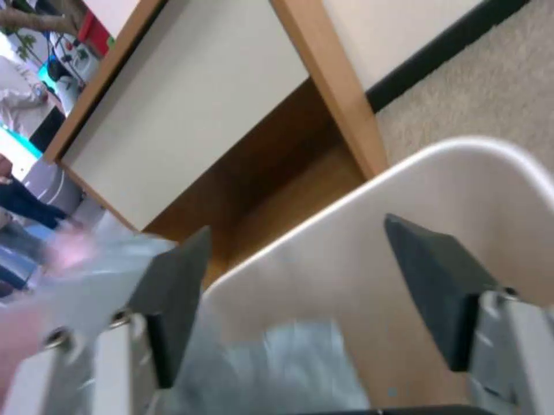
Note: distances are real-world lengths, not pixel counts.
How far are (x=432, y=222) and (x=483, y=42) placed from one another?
0.56 m

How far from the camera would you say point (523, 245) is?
0.478 ft

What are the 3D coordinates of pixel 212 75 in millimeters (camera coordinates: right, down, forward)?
(-80, -123, 346)

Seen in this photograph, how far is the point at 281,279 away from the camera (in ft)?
0.86

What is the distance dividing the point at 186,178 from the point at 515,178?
397mm

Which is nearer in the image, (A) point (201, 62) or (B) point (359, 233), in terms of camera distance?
(B) point (359, 233)

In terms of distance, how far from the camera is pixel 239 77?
34.8 cm

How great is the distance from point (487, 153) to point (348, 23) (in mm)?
537

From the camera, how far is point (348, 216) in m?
0.22

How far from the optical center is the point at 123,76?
34.8cm

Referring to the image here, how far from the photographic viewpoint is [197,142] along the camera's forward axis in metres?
0.40

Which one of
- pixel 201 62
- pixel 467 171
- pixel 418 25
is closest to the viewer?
pixel 467 171

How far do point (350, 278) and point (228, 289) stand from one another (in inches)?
4.52

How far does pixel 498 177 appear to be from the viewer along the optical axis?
0.494 ft

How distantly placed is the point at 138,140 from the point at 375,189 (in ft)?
1.12

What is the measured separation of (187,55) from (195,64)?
0.037 ft

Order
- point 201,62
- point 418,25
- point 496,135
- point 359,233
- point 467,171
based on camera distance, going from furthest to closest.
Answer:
point 418,25, point 496,135, point 201,62, point 359,233, point 467,171

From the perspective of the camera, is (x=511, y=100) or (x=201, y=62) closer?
(x=201, y=62)

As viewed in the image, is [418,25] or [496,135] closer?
[496,135]

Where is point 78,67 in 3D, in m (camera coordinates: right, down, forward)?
(-1.041, -0.551, 1.454)

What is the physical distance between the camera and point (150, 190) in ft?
1.49

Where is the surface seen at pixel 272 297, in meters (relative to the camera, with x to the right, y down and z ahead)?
(-0.005, 0.066, 0.274)

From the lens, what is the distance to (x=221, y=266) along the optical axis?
67.2cm
